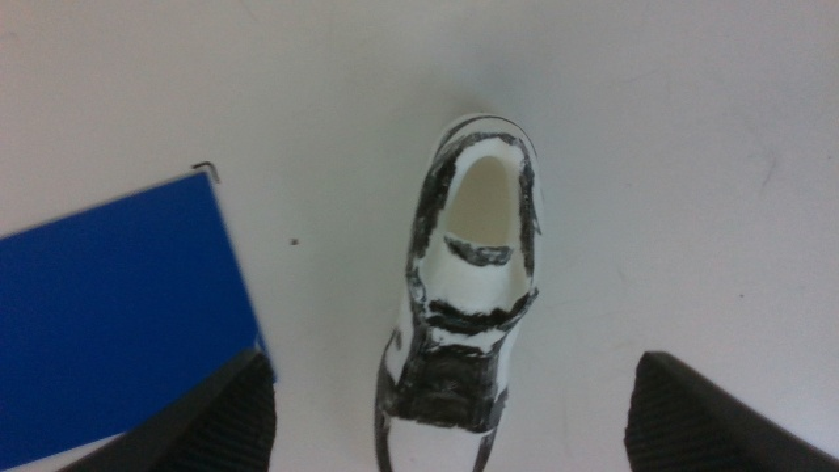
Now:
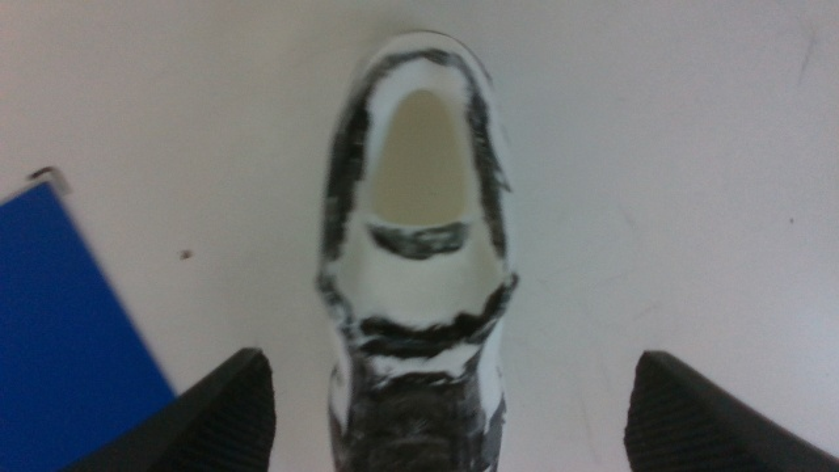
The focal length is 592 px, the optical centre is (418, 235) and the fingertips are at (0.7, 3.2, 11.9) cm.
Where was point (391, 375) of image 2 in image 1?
[441, 343]
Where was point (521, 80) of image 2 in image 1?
[556, 158]
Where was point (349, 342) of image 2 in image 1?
[419, 315]
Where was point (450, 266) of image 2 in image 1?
[495, 275]
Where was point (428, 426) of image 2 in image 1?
[457, 387]
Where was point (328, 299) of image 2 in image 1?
[412, 282]
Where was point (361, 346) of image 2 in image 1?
[427, 318]
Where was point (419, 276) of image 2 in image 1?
[474, 277]
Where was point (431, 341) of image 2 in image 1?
[474, 323]
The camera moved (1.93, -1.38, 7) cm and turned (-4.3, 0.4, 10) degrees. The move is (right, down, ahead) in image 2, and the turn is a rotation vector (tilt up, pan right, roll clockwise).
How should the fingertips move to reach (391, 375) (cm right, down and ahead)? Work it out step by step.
In image 1: (441, 343)
Lens distortion: small
Without the rotation = (441, 343) rotated by (4.3, -0.4, -10) degrees = (451, 293)
Shift in y = 293 - 375 = -82 px
Pixels from centre = 293 - 235 = 58 px
Depth = (focal length * move down - pixels from centre * move ahead) / shift = (592 * (-1.38) - 58 * 7) / (-82) = (-816.96 - 406) / (-82) = -1222.96 / (-82) = 14.9 cm
Right of the camera = (x - centre x) * depth / focal length = (391 - 418) * 14.9 / 592 = -0.7 cm
Down from the camera = (y - centre y) * depth / focal length = (375 - 235) * 14.9 / 592 = 3.5 cm
From the fingertips = (right, down, depth) - fingertips = (-0.7, 3.5, 14.9) - (0.7, 3.2, 11.9) = (-1.4, 0.3, 3.0) cm
If I closed now, would that point be between the fingertips? no
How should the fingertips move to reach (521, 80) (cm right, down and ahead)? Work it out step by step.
In image 1: (556, 158)
Lens distortion: small, but the parallax is too slight for a reliable depth
Depth: about 19.3 cm
Right of the camera = (x - centre x) * depth / focal length = (521 - 418) * 19.3 / 592 = 3.4 cm
Down from the camera = (y - centre y) * depth / focal length = (80 - 235) * 19.3 / 592 = -5.1 cm
From the fingertips = (right, down, depth) - fingertips = (3.4, -5.1, 19.3) - (0.7, 3.2, 11.9) = (2.7, -8.3, 7.4) cm
If I closed now, would that point be between the fingertips? no
